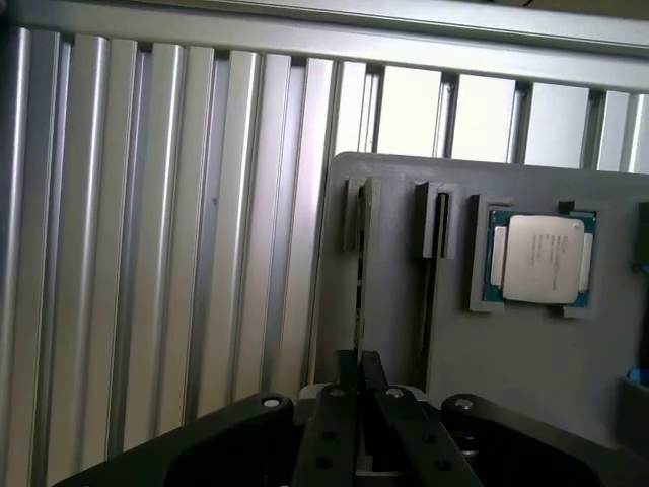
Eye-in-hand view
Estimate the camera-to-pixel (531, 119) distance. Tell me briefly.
210 mm.
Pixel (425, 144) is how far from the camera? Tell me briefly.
Depth: 209 mm.
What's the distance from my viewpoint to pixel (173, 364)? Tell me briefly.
213 mm.
